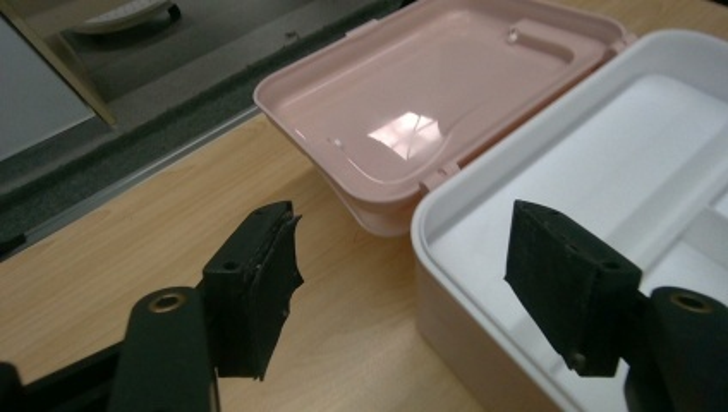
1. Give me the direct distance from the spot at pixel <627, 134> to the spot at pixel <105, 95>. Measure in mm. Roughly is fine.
1655mm
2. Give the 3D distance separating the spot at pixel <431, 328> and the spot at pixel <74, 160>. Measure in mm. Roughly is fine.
1382mm
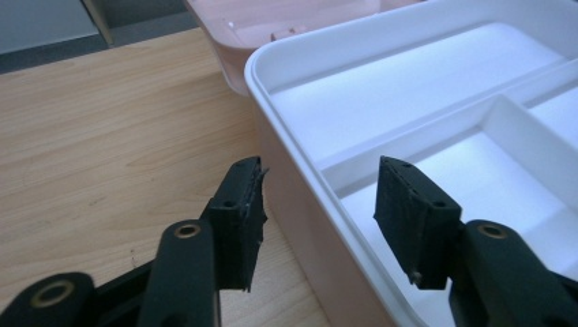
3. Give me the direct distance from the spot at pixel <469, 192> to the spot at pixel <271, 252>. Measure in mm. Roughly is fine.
140mm
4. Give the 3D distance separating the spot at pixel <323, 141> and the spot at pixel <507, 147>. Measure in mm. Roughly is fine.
128mm
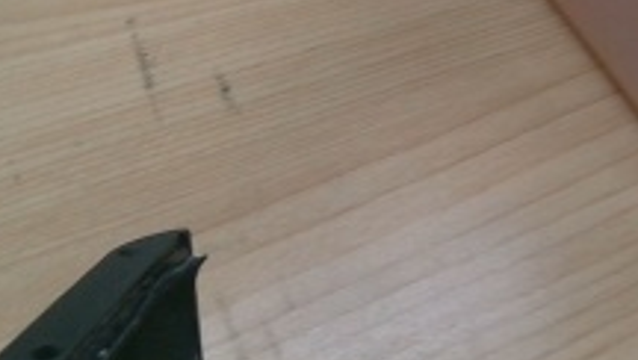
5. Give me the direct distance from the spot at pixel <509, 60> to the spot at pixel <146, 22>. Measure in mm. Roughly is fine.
115mm
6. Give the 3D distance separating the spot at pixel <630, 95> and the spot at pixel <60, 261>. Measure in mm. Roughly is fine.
168mm
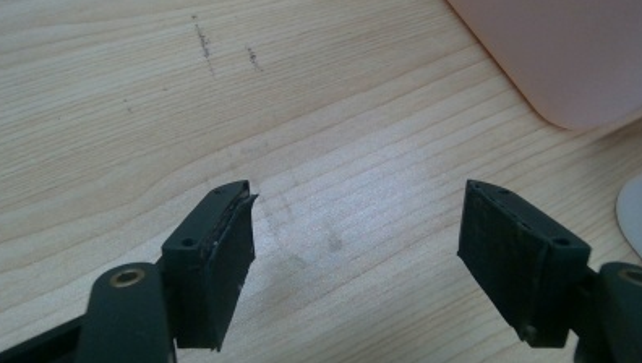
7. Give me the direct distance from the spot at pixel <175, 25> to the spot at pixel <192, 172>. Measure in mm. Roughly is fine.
85mm
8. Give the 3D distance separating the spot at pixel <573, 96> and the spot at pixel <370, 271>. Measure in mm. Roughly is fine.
112mm
